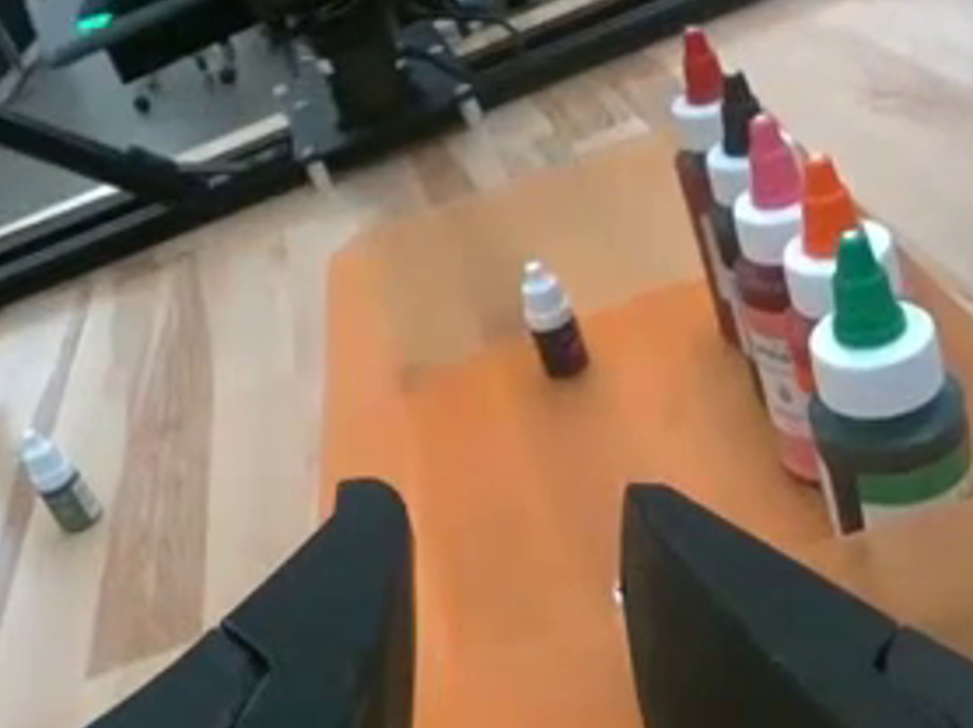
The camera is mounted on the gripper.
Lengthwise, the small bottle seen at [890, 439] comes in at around 2.6 inches.
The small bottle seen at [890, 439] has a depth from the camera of 9.8 inches.
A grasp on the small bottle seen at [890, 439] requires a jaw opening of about 1.0 inches.
